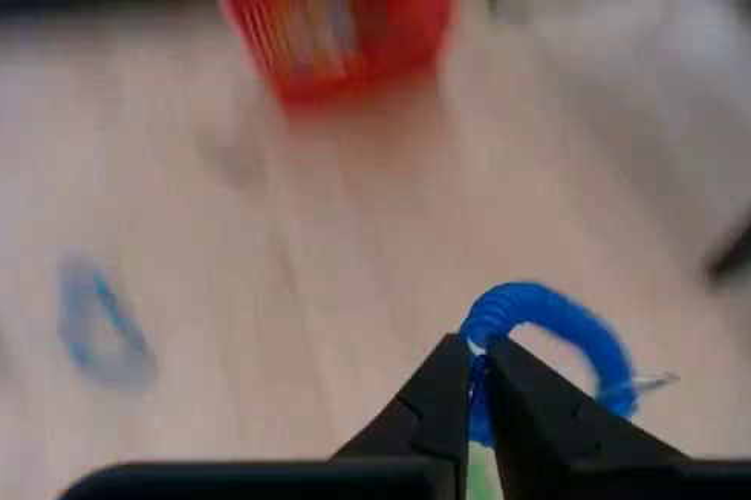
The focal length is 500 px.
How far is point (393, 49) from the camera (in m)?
0.363
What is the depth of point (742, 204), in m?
0.356
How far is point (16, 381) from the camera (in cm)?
26.1
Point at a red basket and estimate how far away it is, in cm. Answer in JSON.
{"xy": [332, 46], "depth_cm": 35.8}
